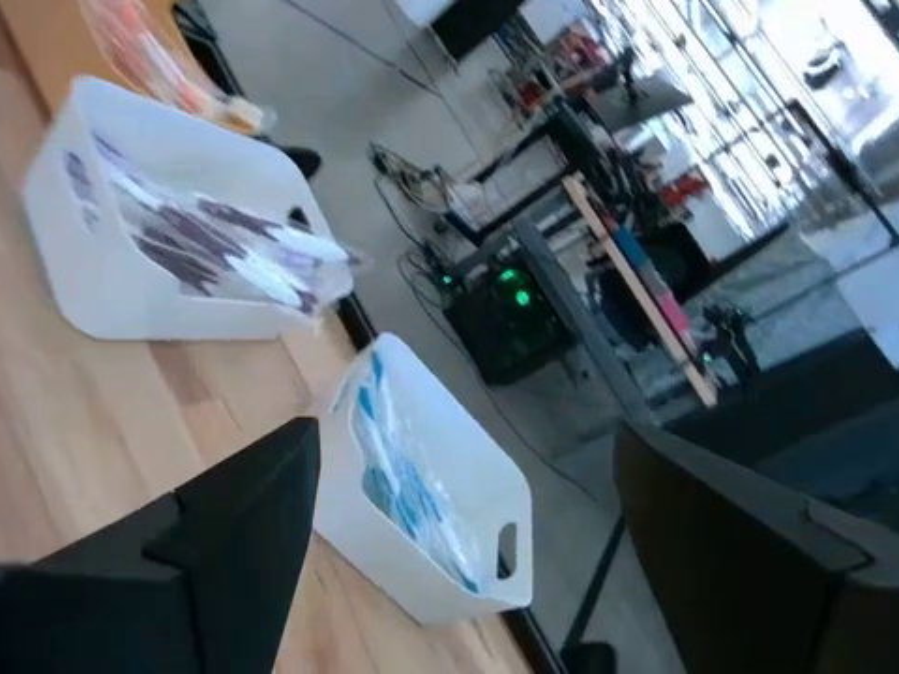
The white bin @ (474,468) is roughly 20.0 centimeters across.
